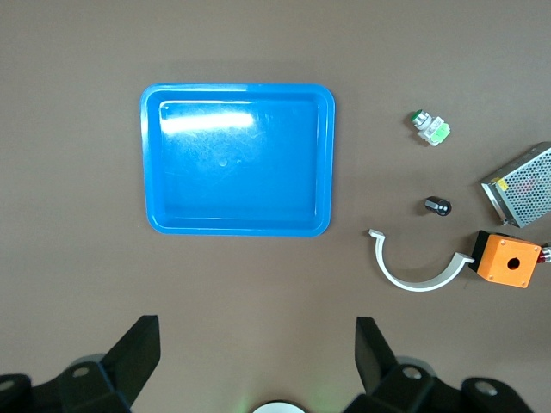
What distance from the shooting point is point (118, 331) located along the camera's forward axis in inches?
26.99

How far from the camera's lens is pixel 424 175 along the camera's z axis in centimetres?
60.6

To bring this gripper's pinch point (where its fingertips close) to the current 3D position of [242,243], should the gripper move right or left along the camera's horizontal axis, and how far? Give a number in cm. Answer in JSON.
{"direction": "left", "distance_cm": 5.8}

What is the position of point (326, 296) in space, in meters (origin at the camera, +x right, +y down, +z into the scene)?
(0.096, 0.170, 0.658)

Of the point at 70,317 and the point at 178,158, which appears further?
the point at 70,317

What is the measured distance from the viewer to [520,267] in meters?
0.575

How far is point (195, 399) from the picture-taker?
2.342ft

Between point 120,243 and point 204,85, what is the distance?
0.342 m

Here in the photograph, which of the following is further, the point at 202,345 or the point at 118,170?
the point at 202,345

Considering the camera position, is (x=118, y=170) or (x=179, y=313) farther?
(x=179, y=313)

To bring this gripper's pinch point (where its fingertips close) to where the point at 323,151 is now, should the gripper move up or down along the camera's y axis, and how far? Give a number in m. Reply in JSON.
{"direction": "up", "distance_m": 0.165}

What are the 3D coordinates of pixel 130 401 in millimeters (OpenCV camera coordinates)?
(-55, 72, 124)

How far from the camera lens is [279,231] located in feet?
1.983

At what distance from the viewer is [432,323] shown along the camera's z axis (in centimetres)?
66.4

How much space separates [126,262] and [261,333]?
0.304 meters

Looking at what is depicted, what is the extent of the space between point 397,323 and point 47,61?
81.3cm

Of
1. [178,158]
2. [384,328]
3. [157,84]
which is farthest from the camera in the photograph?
[384,328]

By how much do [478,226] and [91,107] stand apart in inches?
29.26

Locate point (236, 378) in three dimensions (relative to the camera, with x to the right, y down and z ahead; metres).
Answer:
(-0.088, 0.355, 0.700)

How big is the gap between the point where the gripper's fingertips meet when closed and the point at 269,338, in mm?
553

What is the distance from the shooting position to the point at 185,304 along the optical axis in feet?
2.194

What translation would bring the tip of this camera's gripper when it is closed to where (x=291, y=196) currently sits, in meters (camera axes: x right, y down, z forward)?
(0.035, -0.087, 0.455)

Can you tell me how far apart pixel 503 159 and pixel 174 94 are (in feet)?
1.948

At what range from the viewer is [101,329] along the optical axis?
0.685 metres

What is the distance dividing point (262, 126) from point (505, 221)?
1.572 feet

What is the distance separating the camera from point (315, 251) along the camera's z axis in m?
0.640

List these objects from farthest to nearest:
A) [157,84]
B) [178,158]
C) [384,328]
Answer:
[384,328] > [178,158] > [157,84]
